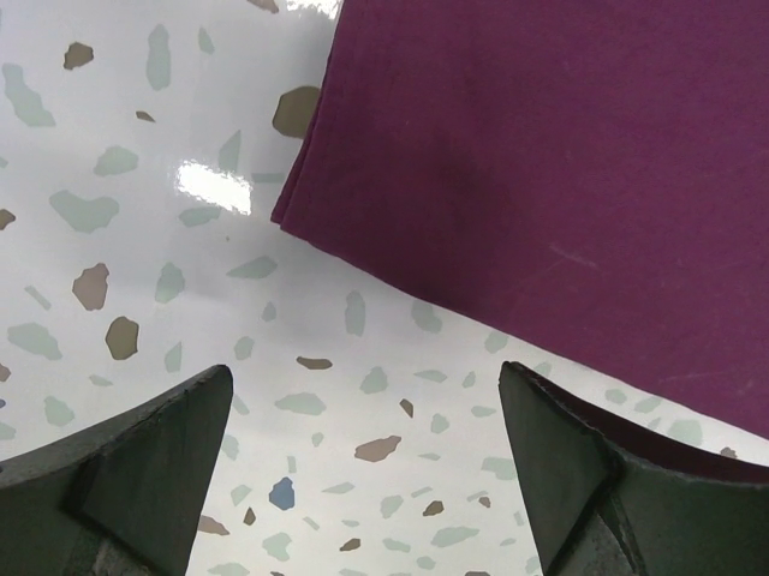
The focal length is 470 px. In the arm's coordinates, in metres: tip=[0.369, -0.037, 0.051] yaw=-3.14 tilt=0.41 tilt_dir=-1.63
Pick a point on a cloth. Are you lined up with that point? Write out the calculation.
Cloth: at (546, 168)
Spot straight below the gripper: (367, 315)
Offset right in the picture ≈ 0.061 m
Offset up in the picture ≈ 0.057 m
Picture right, in the arm's axes = (cos(yaw), sin(yaw)) = (cos(-3.14), sin(-3.14)) = (-1.000, -0.002)
Picture up, in the arm's axes = (-sin(yaw), cos(yaw)) = (0.002, -1.000)
Move = offset right · picture right + offset up · picture up = 0.061 · (-1.000, -0.002) + 0.057 · (0.002, -1.000) = (-0.061, -0.057) m
Target = tip + move = (0.369, -0.037) + (-0.061, -0.057) = (0.308, -0.094) m
Length of the move = √((-0.061)² + (-0.057)²) = 0.083 m
Lined up (within 0.02 m)? 0.083 ≥ 0.02, so no
